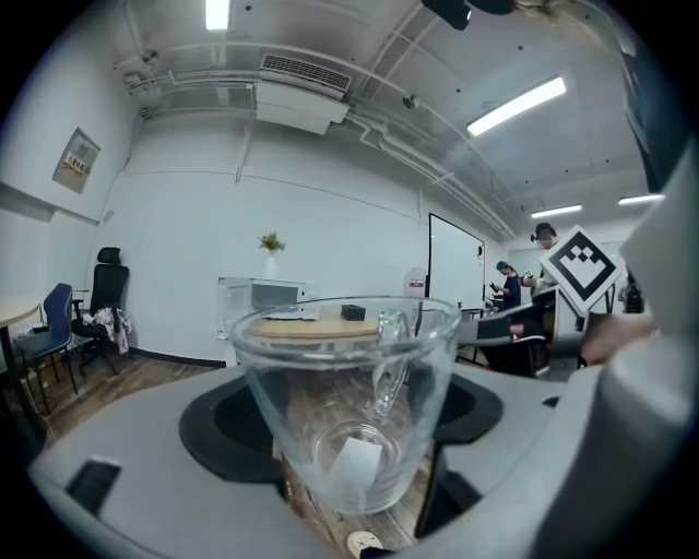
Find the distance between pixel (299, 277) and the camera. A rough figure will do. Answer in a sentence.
The image puts pixel (299, 277) at a depth of 1.8 m.
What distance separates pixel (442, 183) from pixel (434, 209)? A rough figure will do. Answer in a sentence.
The vector from pixel (442, 183) to pixel (434, 209) has a length of 0.5 m.
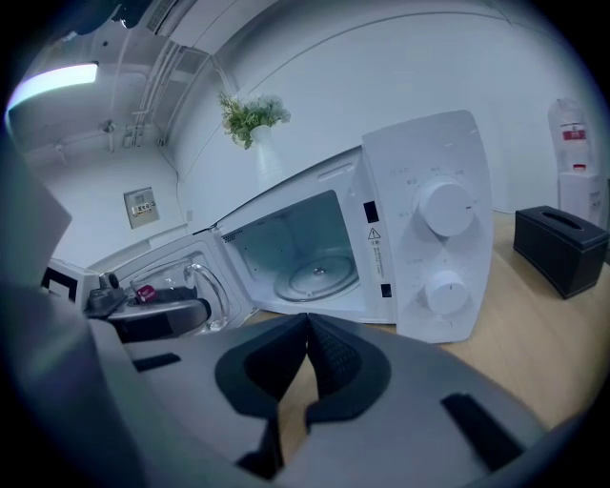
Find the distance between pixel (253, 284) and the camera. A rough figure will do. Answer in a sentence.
The image puts pixel (253, 284) at a depth of 0.4 m.
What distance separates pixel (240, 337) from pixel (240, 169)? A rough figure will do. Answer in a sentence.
The vector from pixel (240, 337) to pixel (240, 169) has a length of 1.5 m.
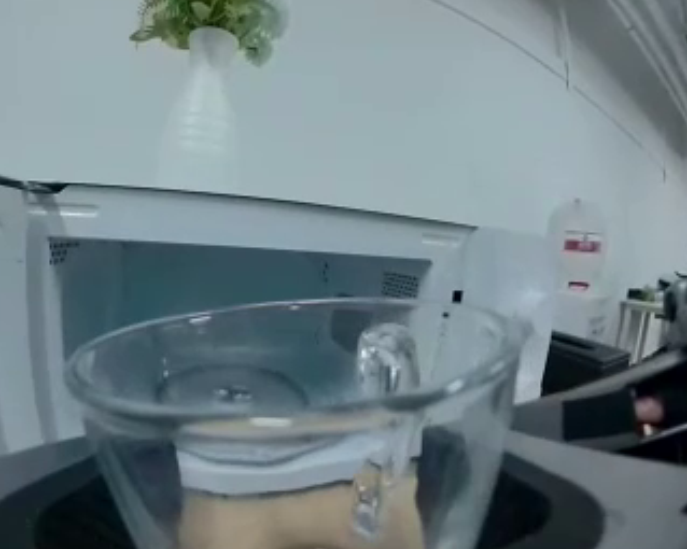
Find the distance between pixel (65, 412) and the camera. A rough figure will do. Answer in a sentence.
The image puts pixel (65, 412) at a depth of 0.2 m.
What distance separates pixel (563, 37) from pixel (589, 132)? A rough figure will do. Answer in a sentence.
The vector from pixel (563, 37) to pixel (589, 132) has a length of 0.7 m.
